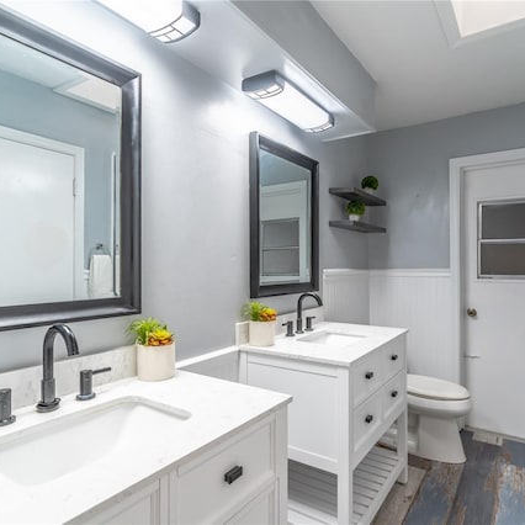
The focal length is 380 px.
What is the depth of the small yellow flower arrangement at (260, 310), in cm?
182.1
